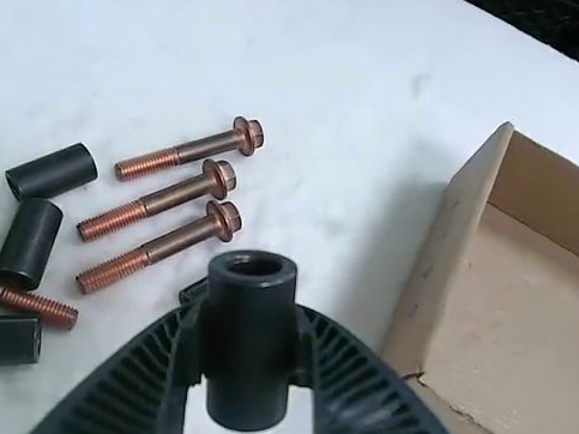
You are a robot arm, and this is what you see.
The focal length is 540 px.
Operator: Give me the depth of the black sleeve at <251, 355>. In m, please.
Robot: Its depth is about 0.120 m.
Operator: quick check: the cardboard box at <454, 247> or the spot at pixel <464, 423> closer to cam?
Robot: The spot at pixel <464, 423>.
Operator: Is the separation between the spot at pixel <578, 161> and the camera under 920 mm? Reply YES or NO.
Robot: YES
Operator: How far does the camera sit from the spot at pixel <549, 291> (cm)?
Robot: Maybe 30.0 cm.
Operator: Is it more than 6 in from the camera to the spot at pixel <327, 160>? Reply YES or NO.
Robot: YES
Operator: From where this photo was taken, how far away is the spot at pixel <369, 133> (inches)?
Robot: 13.2 in or so.
